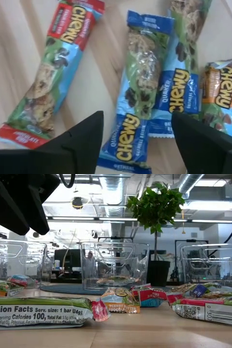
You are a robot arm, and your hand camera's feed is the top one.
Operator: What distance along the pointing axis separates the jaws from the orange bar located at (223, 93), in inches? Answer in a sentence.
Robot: Moving straight along its axis, the tool tip reaches the level of the orange bar located at (223, 93) after 0.7 inches.
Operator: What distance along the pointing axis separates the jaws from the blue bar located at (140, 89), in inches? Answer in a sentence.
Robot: Moving straight along its axis, the tool tip reaches the level of the blue bar located at (140, 89) after 0.5 inches.
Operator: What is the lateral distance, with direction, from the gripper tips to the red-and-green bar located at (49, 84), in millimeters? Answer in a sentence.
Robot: Centering the tool tip on the red-and-green bar located at (49, 84) calls for a sideways translation of 64 millimeters to the left.
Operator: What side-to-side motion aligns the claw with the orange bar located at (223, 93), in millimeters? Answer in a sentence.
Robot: With respect to the gripper tips, the lateral displacement of the orange bar located at (223, 93) is 67 millimeters to the right.
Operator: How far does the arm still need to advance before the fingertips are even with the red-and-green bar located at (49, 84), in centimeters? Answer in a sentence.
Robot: Projected onto the approach axis, the distance from the fingertips to the red-and-green bar located at (49, 84) comes to 1.4 centimeters.
